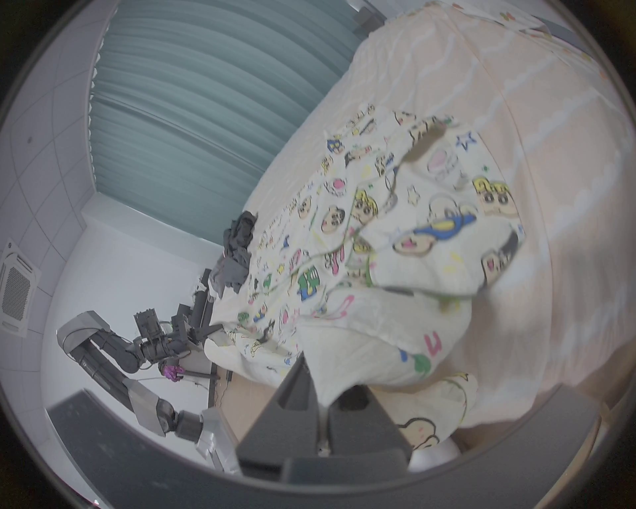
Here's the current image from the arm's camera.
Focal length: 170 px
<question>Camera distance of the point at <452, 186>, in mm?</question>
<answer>~130mm</answer>
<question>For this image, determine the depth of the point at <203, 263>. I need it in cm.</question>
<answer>~238.9cm</answer>
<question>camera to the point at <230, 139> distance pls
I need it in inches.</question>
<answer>~53.4in</answer>
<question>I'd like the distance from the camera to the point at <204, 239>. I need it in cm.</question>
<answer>~250.6cm</answer>
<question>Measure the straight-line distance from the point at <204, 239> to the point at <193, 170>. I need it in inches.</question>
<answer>~50.7in</answer>
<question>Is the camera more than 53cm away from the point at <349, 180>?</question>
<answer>Nope</answer>
